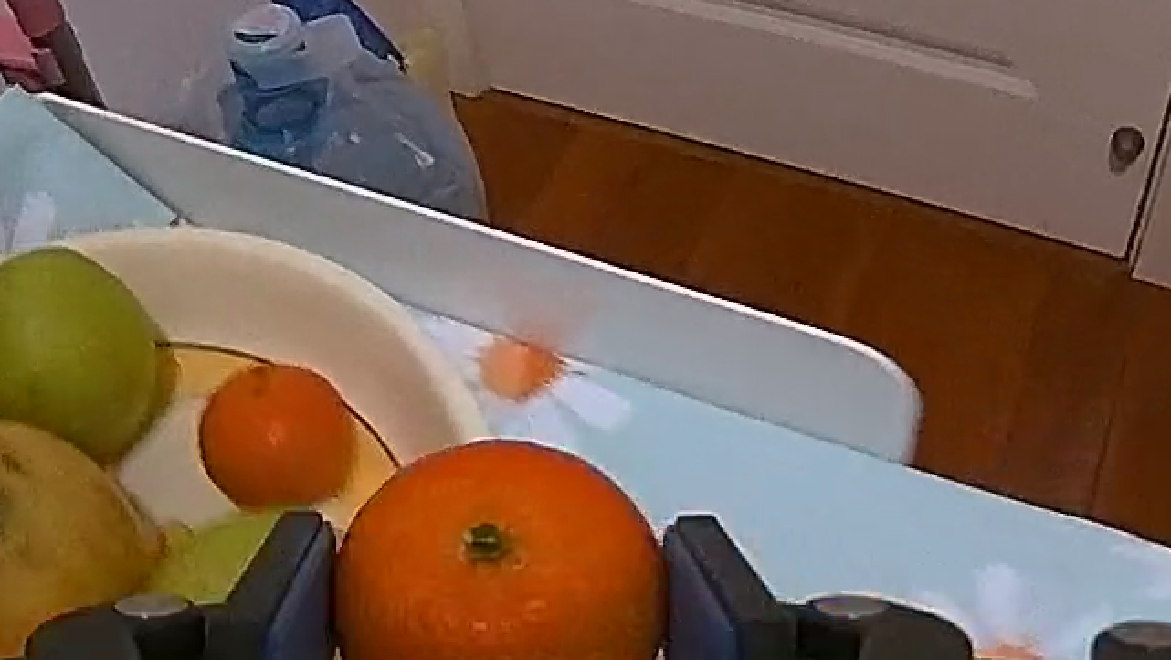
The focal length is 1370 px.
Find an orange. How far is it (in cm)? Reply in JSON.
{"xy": [494, 580], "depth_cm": 12.0}
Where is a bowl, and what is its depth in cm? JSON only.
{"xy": [231, 291], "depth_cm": 35.9}
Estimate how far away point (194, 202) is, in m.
0.39
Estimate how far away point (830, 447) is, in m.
0.33
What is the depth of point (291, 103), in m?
0.98
